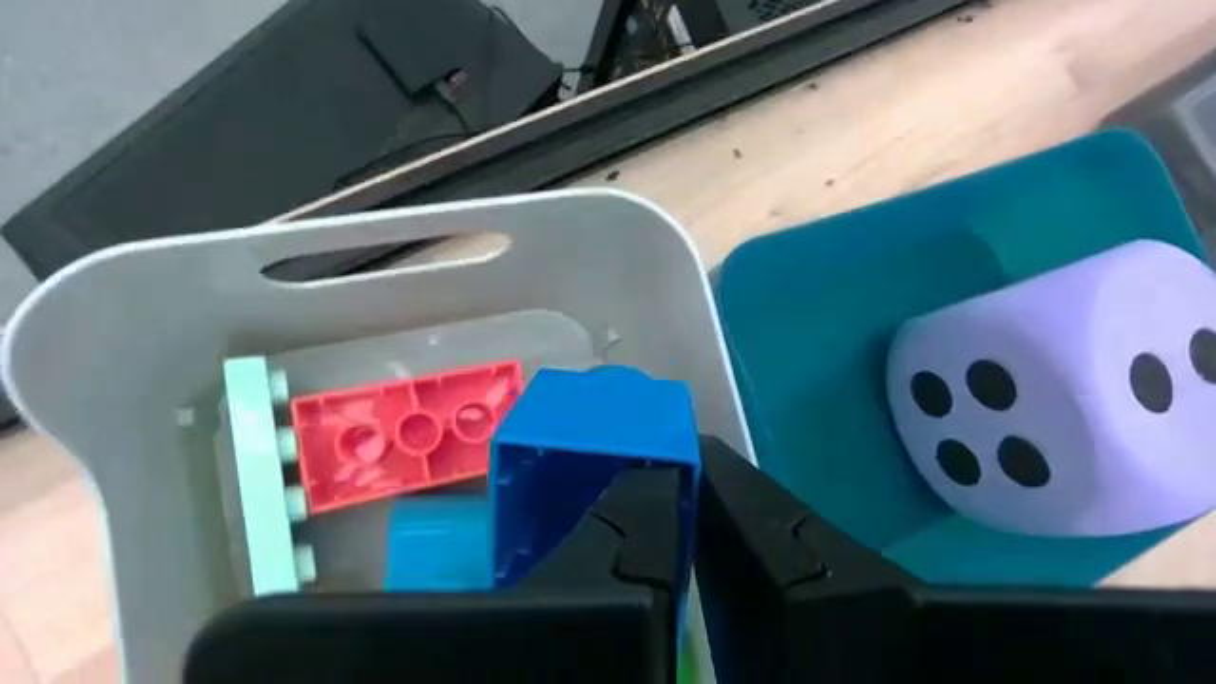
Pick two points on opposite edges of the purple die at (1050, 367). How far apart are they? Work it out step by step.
Real span ~ 8.2 cm
Opposite edges: (1050, 270), (1050, 536)
Span in the image = 536 - 270 = 266 px
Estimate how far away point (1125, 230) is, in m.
0.222
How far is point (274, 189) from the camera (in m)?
0.541
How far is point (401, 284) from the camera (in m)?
0.161
